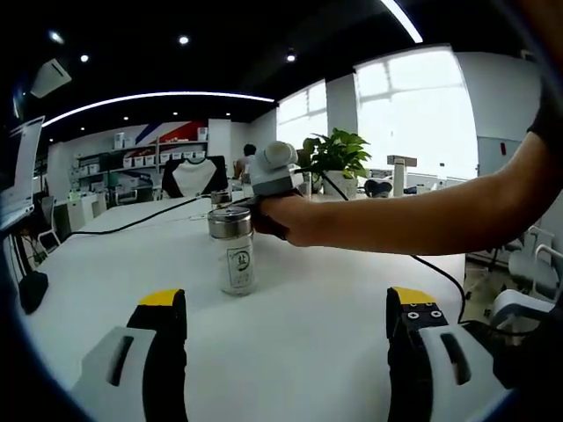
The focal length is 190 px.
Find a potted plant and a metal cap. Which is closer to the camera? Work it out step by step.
Potted plant: at (337, 154), depth ≈ 89.6 cm
Metal cap: at (230, 221), depth ≈ 16.3 cm
Comparison: 16.3 < 89.6
Closer: metal cap
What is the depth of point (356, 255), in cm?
26.7
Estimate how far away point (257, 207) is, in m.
0.269
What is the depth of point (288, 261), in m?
0.258
